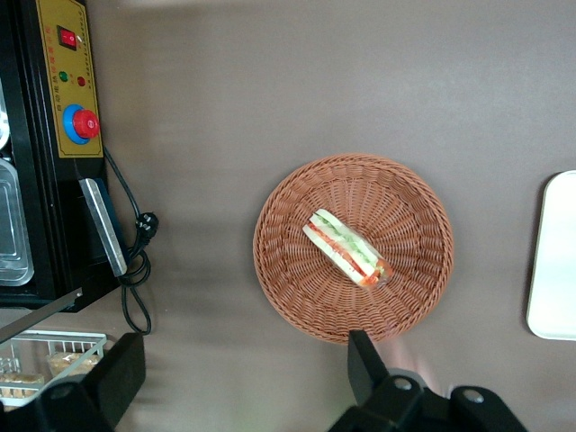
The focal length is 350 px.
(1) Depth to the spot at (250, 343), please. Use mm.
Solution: approx. 627 mm
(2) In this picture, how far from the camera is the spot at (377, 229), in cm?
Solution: approx. 54.4 cm
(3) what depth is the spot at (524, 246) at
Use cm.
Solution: approx. 53.7 cm
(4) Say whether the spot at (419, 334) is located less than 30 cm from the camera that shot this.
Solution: no
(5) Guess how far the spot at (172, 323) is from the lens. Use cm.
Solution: approx. 63.9 cm
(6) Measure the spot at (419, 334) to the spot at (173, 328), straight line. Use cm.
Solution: approx. 43.7 cm
